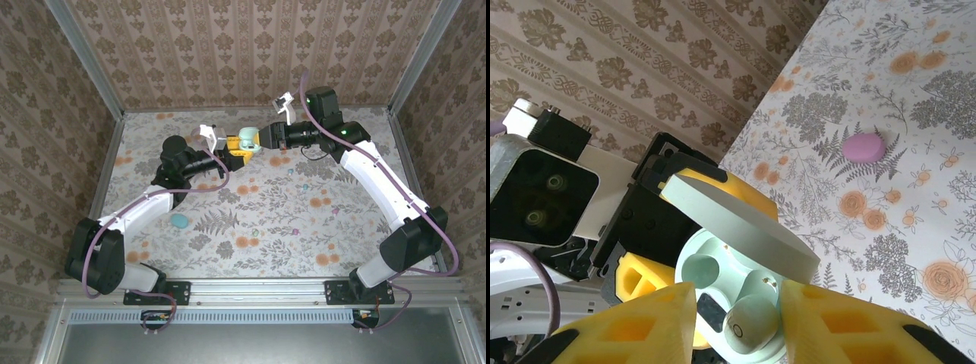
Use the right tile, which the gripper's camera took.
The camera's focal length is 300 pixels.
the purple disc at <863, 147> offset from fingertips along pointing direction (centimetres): 33.9
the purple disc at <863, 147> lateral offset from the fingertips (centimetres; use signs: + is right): +18.7
